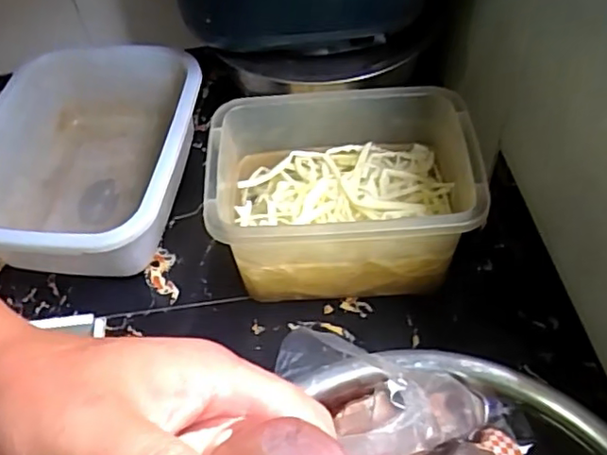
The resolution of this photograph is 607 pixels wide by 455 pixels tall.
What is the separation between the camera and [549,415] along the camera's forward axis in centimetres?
45.3

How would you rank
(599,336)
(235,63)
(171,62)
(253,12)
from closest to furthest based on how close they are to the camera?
(599,336) → (253,12) → (235,63) → (171,62)

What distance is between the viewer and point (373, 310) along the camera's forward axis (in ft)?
2.09

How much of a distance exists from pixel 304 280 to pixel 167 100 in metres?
0.30

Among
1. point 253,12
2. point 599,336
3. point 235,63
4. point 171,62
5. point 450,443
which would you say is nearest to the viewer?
point 450,443

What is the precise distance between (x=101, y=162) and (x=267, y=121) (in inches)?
10.73

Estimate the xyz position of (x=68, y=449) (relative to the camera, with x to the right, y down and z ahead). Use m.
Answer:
(-0.062, 0.058, 0.158)

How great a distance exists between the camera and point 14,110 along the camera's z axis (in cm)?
76.5

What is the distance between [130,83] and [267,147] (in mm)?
221

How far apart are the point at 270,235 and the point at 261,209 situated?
0.11 m

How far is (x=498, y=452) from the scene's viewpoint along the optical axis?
42.7 centimetres

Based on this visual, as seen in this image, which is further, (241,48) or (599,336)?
(241,48)

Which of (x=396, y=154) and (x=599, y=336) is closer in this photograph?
(x=599, y=336)

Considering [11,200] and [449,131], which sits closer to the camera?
[449,131]

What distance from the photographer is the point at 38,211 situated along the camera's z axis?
76.7 cm

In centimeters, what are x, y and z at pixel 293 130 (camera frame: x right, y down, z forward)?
(-1.1, -10.0, 63.5)

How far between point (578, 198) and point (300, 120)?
268 mm

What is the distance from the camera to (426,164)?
62.9 centimetres

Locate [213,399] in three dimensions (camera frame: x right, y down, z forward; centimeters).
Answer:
(-2.8, 5.4, 19.2)

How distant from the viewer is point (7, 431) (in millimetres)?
169

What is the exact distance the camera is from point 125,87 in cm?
75.2

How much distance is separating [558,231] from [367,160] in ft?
0.64

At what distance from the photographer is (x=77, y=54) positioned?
74.8cm
